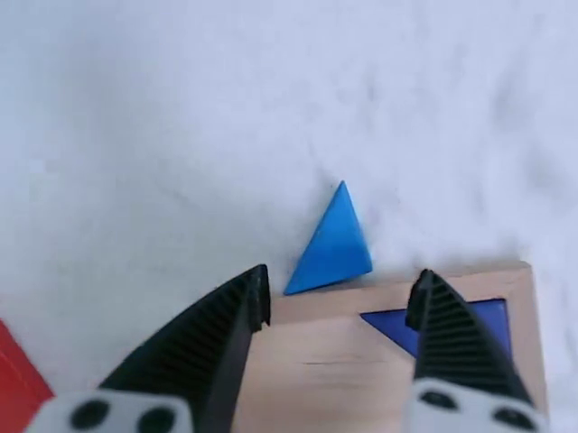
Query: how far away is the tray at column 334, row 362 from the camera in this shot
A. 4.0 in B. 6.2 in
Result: B.
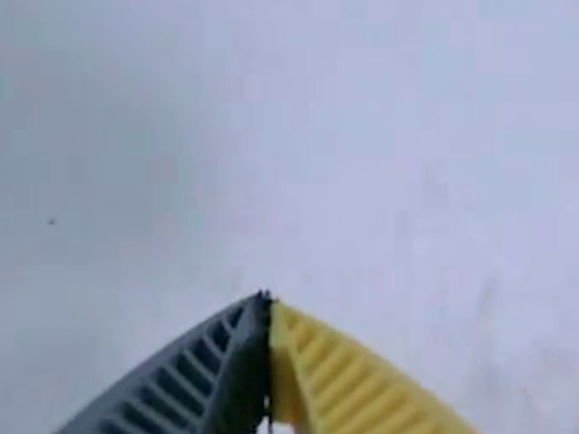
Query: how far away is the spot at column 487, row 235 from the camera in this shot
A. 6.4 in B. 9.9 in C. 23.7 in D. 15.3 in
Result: A.
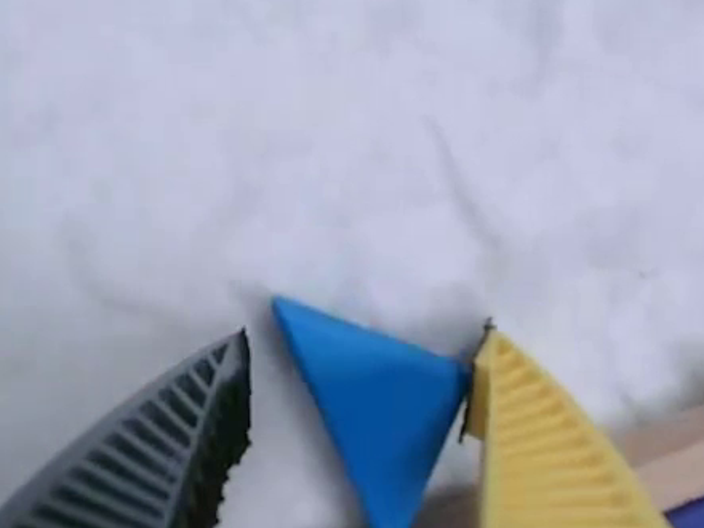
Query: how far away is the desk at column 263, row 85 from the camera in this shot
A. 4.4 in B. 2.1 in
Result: A.
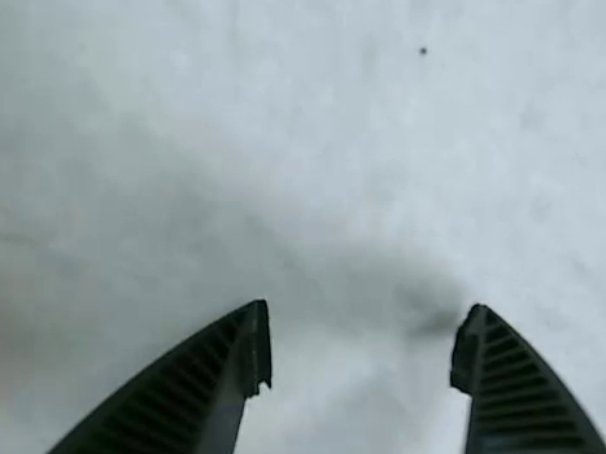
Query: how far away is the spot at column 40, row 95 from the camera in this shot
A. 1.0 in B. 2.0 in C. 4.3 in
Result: C.
